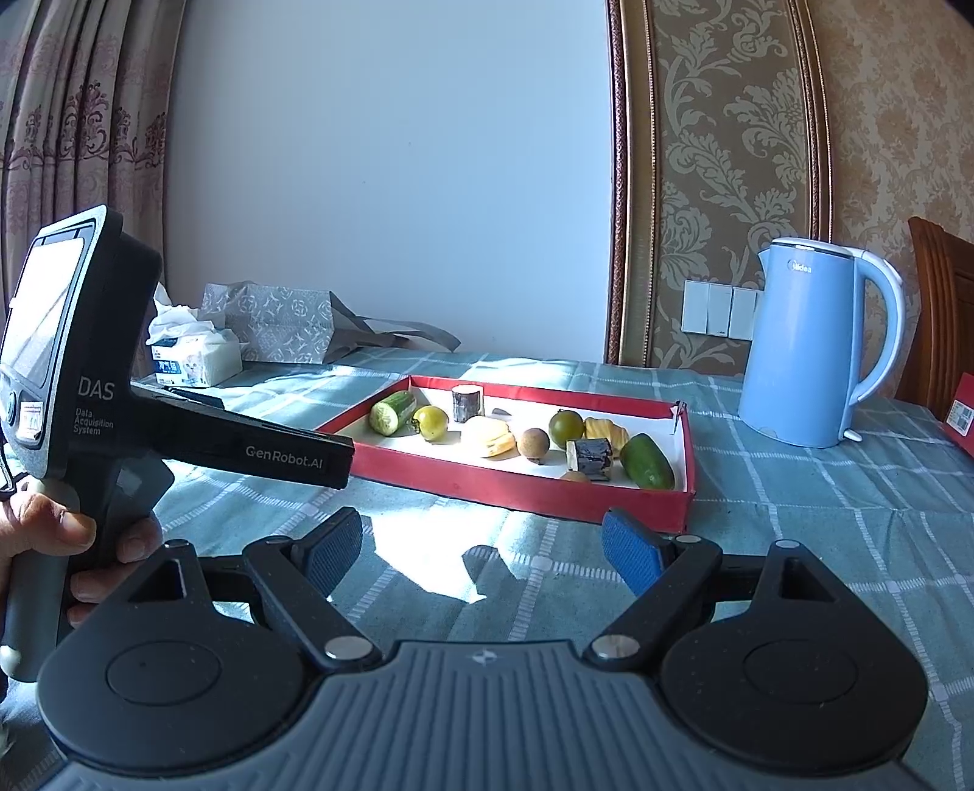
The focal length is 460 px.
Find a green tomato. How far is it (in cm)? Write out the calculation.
Location: (431, 421)
Edges: (418, 408), (444, 437)
Size in pixels = sqrt((444 - 418)^2 + (437 - 408)^2) = 39 px
Physical size ≈ 3.7 cm
Distance from the camera = focal length * physical size / size in pixels = 460 * 3.7 / 39 = 43.6 cm
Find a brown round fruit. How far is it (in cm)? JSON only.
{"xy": [533, 443], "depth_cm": 40.0}
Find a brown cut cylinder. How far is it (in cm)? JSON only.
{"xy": [467, 403], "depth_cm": 47.4}
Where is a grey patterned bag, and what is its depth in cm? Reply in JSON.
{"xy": [280, 326], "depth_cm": 68.7}
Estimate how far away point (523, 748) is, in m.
0.039
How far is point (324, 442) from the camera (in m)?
0.179
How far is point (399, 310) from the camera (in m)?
0.943
